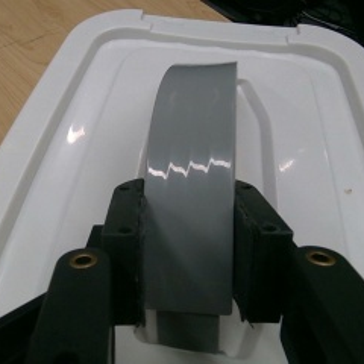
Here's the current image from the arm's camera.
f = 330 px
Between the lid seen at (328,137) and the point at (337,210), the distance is 55 millimetres.
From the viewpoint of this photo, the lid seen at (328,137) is 218 millimetres away.
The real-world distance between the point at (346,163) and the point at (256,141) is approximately 54 millimetres.
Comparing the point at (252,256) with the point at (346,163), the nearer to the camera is the point at (252,256).
